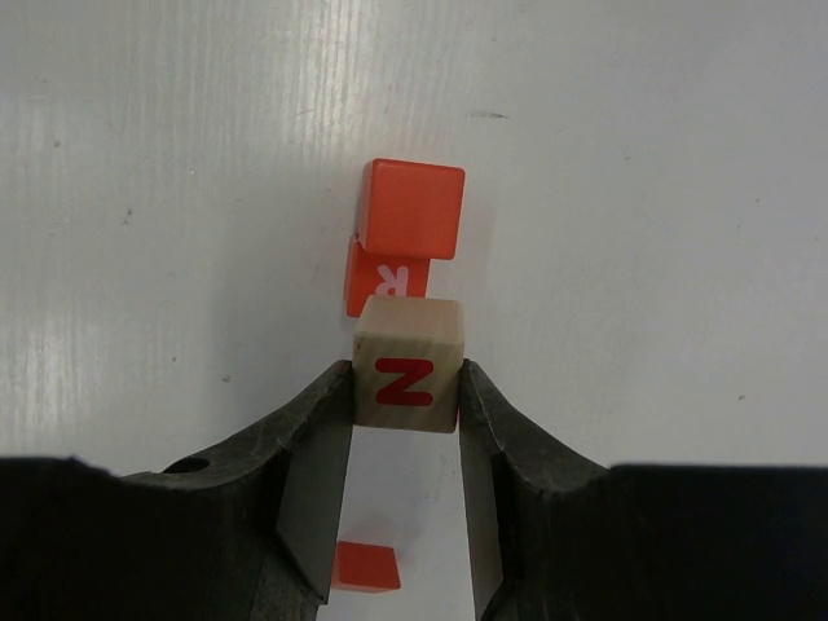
**Question:** Suppose a lens blur is added that grows stronger with distance from the camera. Which of the tan wooden block at pixel (409,339) or the red block at pixel (364,568) would be more blurred?
**Answer:** the red block

**Question:** Which of the red block at pixel (364,568) or the tan wooden block at pixel (409,339) could a straight wire from the camera reach only using the longer length?
**Answer:** the red block

